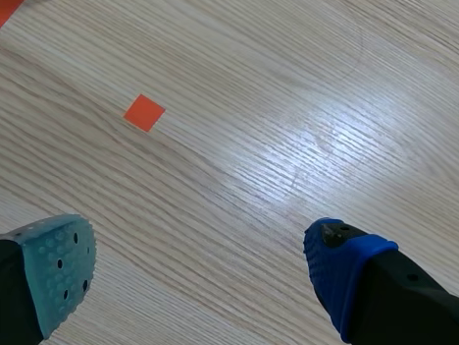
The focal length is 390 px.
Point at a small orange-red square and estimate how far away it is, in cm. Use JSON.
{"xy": [145, 112], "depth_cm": 25.4}
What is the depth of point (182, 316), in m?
0.24
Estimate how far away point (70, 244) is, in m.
0.11
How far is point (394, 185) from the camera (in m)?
0.27
